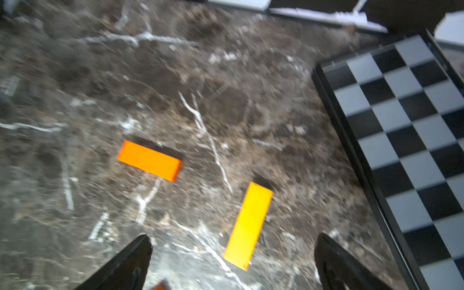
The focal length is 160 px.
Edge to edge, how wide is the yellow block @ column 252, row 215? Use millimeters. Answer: It measures about 30 mm.
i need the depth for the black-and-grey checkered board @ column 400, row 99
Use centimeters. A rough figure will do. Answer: It's about 20 cm away.
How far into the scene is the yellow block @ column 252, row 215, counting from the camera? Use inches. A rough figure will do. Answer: It's about 8 in away.
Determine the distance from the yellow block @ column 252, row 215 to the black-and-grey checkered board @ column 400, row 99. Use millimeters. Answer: Roughly 223 mm.
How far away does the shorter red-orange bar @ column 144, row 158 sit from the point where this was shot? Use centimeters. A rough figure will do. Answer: Roughly 23 cm.
